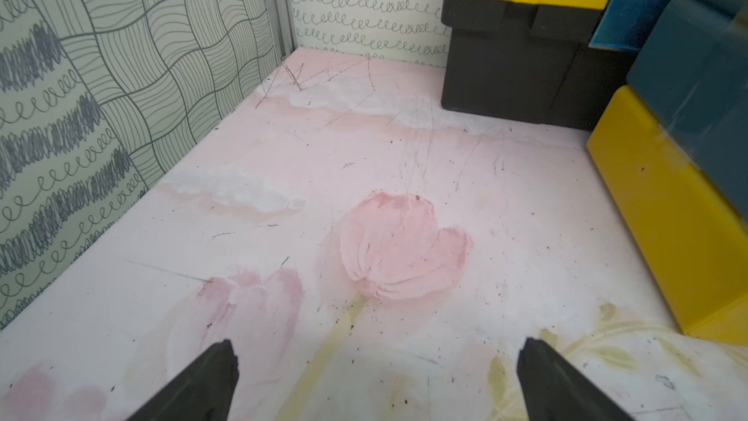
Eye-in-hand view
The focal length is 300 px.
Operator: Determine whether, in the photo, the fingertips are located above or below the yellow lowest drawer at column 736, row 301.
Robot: below
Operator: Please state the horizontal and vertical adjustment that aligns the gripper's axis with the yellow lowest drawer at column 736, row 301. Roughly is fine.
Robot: right by 213 millimeters / down by 49 millimeters
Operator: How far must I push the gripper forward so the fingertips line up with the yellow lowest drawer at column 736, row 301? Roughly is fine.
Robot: around 70 millimeters
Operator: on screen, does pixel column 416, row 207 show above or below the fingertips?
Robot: above
